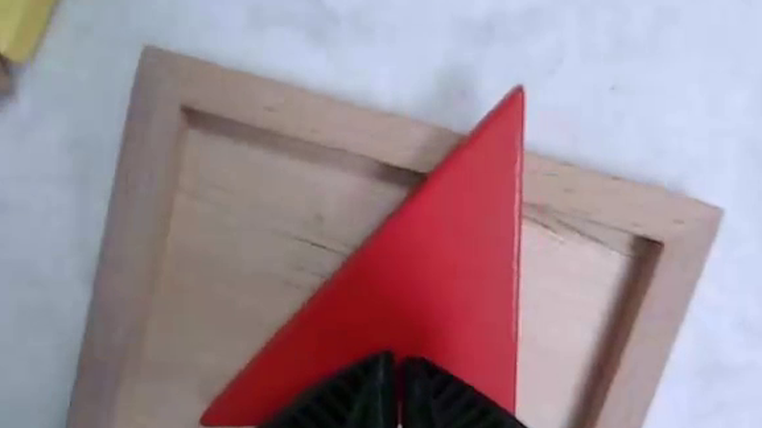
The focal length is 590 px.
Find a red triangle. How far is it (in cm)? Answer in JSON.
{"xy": [424, 267], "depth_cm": 12.3}
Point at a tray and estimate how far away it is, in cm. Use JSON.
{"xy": [153, 163], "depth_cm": 12.5}
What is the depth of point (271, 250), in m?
0.128
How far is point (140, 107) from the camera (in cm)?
12.3
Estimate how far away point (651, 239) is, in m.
0.126
